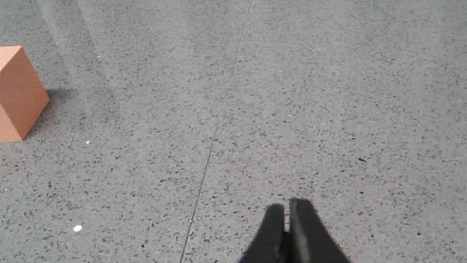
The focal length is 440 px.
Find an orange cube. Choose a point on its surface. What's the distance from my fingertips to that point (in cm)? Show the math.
Where the fingertips would meet: at (293, 234), depth ≈ 11.7 cm
Orange cube: at (24, 98), depth ≈ 39.0 cm
Forward = object depth − fingertip depth = 39.0 − 11.7 = 27.3 cm
Right of the fingertips ≈ -23.0 cm
Down from the fingertips ≈ -4.6 cm
Total distance = √(forward² + right² + down²) = √(27.3² + (-23.0)² + (-4.6)²) = 36.0 cm
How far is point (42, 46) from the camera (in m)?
0.515
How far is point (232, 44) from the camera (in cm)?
49.8
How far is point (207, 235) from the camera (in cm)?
29.8
